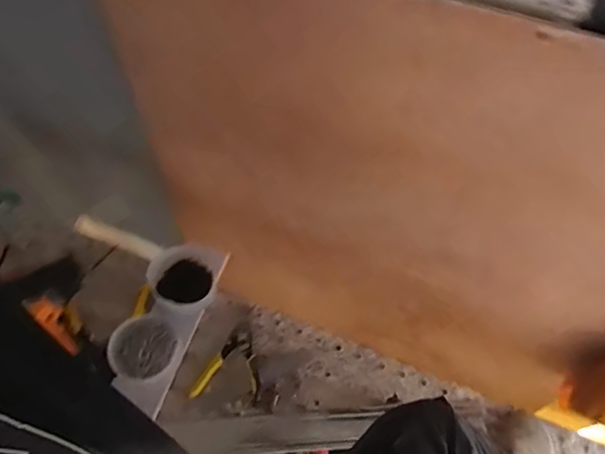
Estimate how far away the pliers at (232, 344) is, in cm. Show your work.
Edges: (247, 325), (189, 398)
Real size parallel to the image plane ≈ 21.6 cm
Size in the image = √((247 - 189)² + (398 - 325)²) = 93 px
Focal length ≈ 500 px
Depth = focal length × real size / size in the image = 500 × 21.6 / 93 = 116.1 cm
